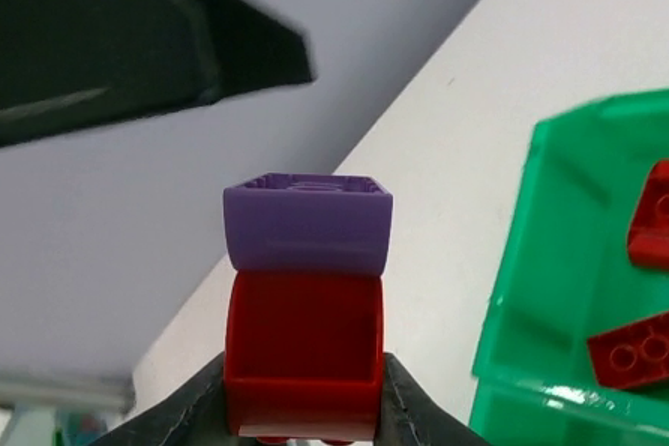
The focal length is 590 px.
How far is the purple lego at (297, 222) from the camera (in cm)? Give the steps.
Physical size ~ 3.2 cm
Edge pixels: (224, 219), (390, 227)
Size in the image = sqrt((390 - 224)**2 + (227 - 219)**2) = 166 px
Depth = focal length * physical size / size in the image = 590 * 3.2 / 166 = 11.4 cm
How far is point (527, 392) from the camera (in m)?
0.275
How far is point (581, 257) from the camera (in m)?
0.333
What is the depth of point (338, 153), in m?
0.622
